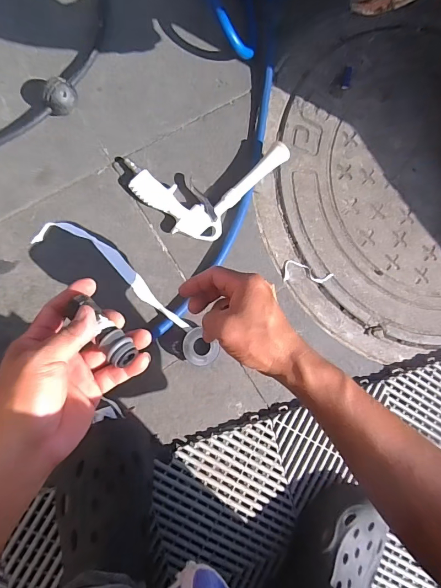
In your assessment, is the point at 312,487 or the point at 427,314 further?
the point at 427,314

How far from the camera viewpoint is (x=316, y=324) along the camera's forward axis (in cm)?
59.7

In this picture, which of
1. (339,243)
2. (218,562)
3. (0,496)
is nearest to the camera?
(0,496)

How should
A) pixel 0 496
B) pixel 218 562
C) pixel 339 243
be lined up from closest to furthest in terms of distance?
pixel 0 496, pixel 218 562, pixel 339 243

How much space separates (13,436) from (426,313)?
0.649m

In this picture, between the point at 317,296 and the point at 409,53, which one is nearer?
the point at 317,296

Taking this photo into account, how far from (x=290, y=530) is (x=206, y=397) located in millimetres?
236

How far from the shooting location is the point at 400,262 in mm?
641

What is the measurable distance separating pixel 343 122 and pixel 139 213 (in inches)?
15.87

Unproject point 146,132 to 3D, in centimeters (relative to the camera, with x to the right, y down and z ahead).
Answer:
(-11.7, -25.6, 56.7)

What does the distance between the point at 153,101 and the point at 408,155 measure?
0.468 metres

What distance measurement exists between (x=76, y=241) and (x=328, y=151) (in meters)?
0.452

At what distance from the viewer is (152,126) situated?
0.569 meters

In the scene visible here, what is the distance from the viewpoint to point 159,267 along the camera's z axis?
0.551 metres

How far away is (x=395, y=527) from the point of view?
304mm

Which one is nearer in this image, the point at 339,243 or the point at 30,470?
the point at 30,470

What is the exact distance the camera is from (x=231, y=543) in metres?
0.526

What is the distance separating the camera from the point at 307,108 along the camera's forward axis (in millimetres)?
631

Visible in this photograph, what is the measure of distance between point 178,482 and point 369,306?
0.417 meters

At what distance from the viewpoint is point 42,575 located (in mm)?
476

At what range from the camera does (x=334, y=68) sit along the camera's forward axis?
650 millimetres

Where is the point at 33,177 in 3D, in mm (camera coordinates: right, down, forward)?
(-275, -171, 524)

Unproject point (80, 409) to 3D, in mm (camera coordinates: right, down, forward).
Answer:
(-121, 100, 310)
